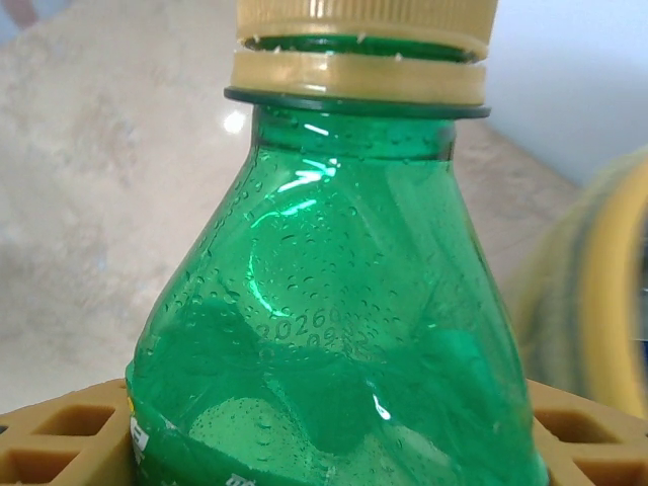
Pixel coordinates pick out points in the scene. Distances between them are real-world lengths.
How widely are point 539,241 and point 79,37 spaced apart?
68.8 centimetres

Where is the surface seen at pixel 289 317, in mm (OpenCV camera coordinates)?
(-6, 14, 70)

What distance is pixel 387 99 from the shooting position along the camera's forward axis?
7.6 cm

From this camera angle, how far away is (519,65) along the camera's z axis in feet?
1.684

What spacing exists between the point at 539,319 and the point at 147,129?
0.495 meters

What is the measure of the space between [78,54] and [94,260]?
1.005ft

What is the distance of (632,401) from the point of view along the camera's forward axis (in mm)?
145

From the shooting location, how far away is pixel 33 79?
517mm

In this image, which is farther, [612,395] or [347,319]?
[612,395]

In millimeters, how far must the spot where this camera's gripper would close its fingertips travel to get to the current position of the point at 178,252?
398

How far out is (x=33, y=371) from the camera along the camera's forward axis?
0.393m

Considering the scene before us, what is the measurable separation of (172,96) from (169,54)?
0.249 ft

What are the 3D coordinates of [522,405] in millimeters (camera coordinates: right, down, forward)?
(36, 29, 70)

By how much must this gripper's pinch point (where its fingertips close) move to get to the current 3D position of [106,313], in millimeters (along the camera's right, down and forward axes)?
(-229, 44, 328)

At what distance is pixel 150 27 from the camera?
0.575 m

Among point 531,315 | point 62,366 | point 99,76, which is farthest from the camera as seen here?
point 99,76

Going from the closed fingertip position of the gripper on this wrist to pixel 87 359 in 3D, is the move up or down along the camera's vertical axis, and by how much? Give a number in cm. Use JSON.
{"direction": "down", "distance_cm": 8.8}

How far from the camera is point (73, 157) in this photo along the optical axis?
0.483 m

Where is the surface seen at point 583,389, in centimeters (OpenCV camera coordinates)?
(10.4, 5.9, 15.6)

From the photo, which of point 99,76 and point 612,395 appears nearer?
point 612,395

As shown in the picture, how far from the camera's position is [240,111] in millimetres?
539

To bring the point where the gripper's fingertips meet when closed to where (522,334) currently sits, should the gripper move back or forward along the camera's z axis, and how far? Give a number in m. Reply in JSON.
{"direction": "forward", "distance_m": 0.107}

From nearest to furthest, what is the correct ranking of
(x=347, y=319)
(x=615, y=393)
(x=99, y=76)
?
(x=347, y=319) → (x=615, y=393) → (x=99, y=76)

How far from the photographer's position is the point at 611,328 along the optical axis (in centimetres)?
15.0

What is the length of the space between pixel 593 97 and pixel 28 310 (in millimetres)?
690

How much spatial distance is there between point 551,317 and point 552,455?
0.465 feet
